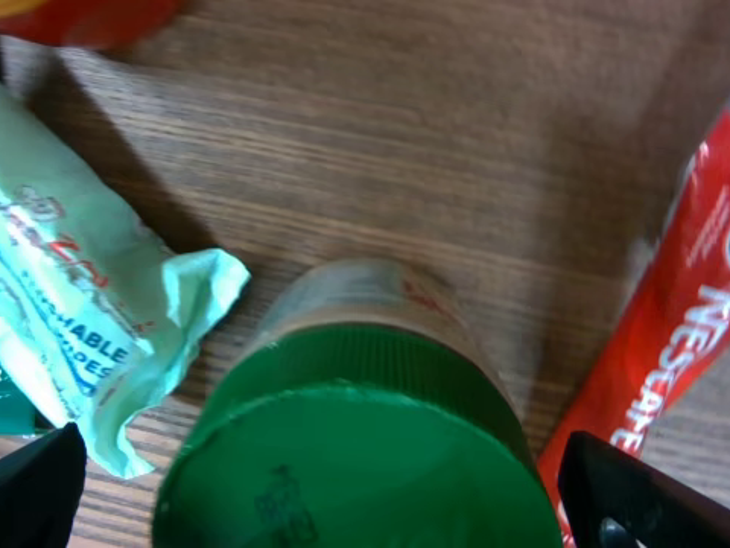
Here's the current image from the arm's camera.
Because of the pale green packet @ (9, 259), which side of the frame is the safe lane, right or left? Right.
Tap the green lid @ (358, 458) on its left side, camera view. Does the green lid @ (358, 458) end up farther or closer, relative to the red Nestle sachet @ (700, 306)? Closer.
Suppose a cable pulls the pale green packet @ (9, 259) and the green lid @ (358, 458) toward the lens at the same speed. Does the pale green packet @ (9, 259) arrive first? No.
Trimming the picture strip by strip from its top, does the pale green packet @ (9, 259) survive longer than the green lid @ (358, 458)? No.
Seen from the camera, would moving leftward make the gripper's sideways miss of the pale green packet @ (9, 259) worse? No.
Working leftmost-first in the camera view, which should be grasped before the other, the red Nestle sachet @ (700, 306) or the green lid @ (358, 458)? The green lid.
